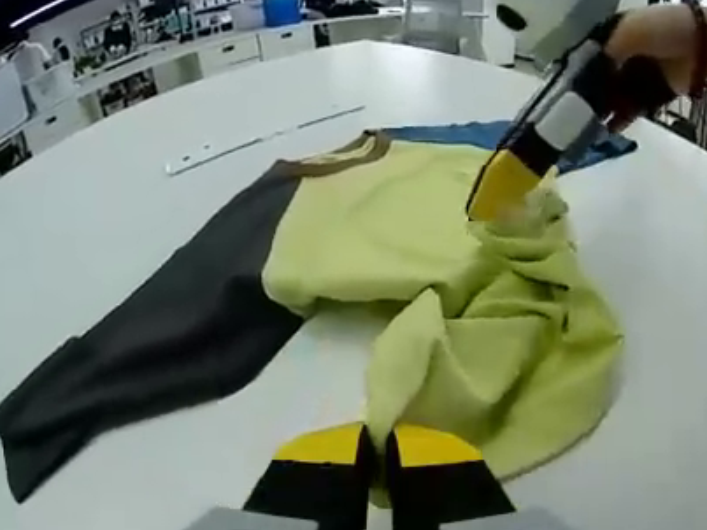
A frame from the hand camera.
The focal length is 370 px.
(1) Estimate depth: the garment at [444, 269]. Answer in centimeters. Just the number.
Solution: 22.2
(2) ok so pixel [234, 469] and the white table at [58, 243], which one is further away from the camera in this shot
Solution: white table at [58, 243]
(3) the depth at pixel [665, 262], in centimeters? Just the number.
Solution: 22.8
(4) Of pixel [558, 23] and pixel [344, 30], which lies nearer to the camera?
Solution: pixel [558, 23]
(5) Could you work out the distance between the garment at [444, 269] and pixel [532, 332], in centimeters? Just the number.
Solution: 6.8
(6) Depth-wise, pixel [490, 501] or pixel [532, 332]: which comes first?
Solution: pixel [490, 501]
